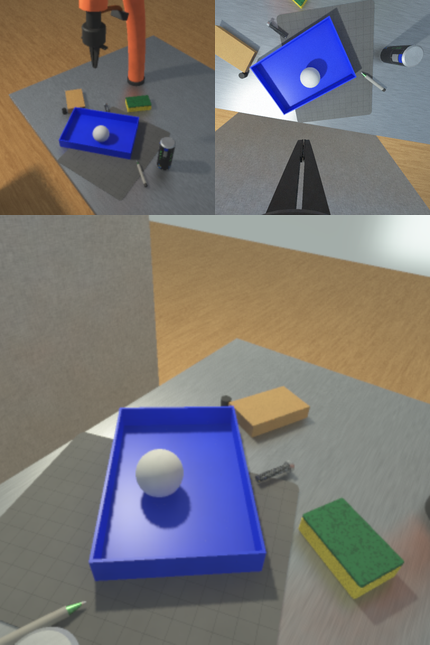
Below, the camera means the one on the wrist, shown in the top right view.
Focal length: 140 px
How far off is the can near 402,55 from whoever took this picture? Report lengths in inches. Around 14.2 in.
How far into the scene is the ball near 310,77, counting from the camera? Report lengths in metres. 0.426 m.
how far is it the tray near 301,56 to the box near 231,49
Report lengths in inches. About 8.7 in apart.
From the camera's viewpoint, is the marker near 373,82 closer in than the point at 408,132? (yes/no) Yes
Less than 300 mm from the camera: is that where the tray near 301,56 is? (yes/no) No
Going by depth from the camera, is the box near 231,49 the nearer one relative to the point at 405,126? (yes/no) Yes
